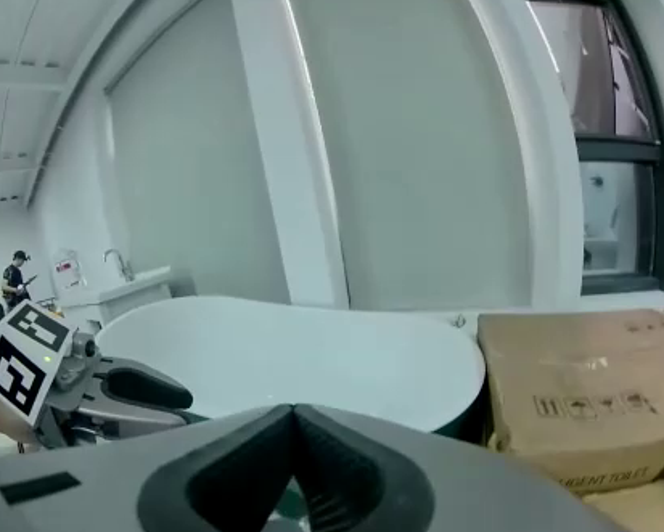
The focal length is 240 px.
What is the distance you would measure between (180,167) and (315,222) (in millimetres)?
1011

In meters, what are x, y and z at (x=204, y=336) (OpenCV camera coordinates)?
(-0.590, 0.332, 1.018)

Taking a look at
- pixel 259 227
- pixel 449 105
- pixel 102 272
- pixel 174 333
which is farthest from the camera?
pixel 102 272

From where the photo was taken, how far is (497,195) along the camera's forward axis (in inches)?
34.05

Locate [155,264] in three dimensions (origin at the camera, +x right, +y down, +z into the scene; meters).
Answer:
(-1.305, -0.024, 1.534)

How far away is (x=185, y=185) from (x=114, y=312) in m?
0.836

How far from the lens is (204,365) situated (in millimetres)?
968

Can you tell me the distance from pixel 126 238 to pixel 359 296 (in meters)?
1.905

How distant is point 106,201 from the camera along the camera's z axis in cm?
144.8

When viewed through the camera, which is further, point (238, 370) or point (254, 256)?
point (254, 256)

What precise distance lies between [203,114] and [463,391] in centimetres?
164.8

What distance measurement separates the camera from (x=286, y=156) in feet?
3.008

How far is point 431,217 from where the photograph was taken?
96.8 centimetres

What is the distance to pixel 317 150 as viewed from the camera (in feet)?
3.218

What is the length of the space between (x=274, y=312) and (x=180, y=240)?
89.3cm

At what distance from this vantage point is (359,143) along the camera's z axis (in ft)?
3.238

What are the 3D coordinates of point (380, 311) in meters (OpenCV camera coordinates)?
(0.226, 0.208, 1.126)

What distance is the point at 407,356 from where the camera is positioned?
74.8 cm

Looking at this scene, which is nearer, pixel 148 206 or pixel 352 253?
pixel 352 253

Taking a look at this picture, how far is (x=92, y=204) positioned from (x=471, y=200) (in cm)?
264.3

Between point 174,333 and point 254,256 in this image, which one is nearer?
point 174,333

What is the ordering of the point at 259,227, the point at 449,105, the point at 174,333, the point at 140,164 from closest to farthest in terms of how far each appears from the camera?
1. the point at 449,105
2. the point at 174,333
3. the point at 259,227
4. the point at 140,164

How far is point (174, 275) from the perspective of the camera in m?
1.480
